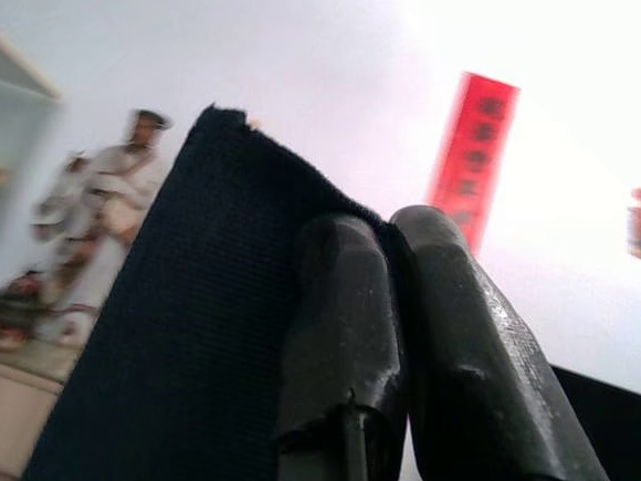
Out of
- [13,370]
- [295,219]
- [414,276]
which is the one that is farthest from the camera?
[13,370]

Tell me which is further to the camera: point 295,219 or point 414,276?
point 295,219

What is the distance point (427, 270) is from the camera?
7.1 centimetres

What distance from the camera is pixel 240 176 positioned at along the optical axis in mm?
99

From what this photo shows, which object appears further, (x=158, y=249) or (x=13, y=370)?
(x=13, y=370)

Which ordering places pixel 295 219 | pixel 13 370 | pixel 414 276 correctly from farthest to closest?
pixel 13 370 > pixel 295 219 > pixel 414 276

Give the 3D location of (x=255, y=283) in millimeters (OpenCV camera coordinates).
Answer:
(-14, 9, 95)

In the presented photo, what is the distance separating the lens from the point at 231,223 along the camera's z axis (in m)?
0.097

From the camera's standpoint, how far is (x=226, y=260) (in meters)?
0.096

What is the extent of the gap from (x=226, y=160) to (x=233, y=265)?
0.078 feet

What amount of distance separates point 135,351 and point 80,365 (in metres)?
0.014

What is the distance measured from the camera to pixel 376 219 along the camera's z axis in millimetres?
93

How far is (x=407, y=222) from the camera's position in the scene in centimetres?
8.8

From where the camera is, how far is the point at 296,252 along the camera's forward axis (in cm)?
8.9

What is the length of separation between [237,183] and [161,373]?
4.3cm

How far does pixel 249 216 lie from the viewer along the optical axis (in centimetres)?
9.8

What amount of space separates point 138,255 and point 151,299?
1.1 centimetres

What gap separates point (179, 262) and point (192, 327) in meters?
0.014

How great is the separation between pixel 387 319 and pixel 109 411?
0.063 meters

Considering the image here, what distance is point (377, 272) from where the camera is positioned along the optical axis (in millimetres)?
69

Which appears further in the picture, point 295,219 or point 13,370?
point 13,370

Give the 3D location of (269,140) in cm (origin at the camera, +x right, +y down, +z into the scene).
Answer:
(-1.2, -2.2, 9.9)

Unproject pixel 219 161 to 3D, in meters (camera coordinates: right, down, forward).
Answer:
(-0.023, -0.018, 0.099)
